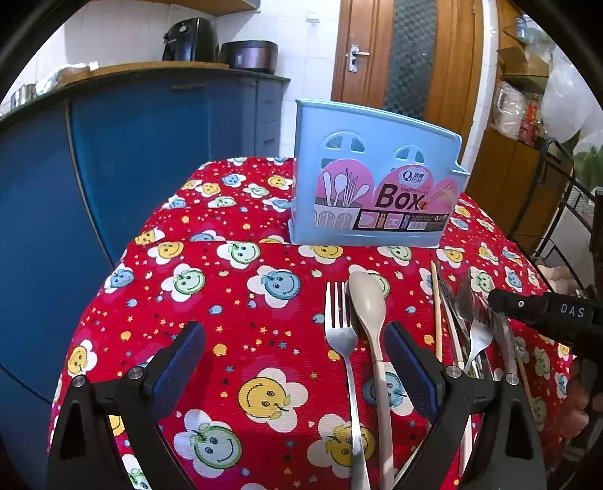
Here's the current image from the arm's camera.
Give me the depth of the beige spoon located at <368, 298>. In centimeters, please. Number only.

16

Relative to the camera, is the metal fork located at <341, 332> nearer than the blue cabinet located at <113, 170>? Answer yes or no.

Yes

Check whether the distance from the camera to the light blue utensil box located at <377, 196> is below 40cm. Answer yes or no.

Yes

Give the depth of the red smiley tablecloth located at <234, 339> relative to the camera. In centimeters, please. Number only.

14

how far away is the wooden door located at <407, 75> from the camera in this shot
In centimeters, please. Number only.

89

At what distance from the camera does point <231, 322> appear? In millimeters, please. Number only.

152

